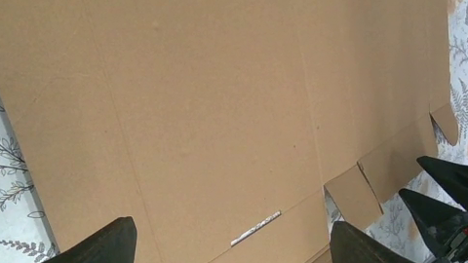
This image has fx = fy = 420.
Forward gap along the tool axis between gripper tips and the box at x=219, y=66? About 6.7 in, forward only.
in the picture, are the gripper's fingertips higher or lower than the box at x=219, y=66 In the picture, the gripper's fingertips appear lower than the box at x=219, y=66.
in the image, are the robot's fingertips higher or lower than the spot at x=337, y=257 In the image, the robot's fingertips appear higher than the spot at x=337, y=257.
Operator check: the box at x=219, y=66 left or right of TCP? Left, as far as I can tell.
